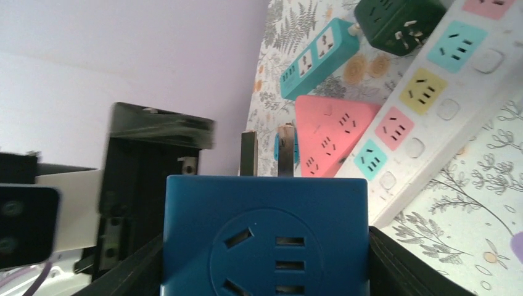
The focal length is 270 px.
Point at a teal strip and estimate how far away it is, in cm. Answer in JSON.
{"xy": [317, 58], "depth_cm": 38.6}
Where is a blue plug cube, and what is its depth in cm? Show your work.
Pixel: (265, 234)
Edge pixels: (163, 235), (368, 235)
Span in pixels = 368 - 163 = 205 px
True span ≈ 6.1 cm
Depth = focal length × true span / span in pixels = 270 × 6.1 / 205 = 8.0 cm
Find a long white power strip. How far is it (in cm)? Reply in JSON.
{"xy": [432, 92], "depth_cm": 23.0}
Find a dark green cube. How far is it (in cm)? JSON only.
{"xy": [398, 21], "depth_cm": 24.7}
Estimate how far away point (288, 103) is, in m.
0.510
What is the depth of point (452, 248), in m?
0.233
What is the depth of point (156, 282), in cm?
7.9
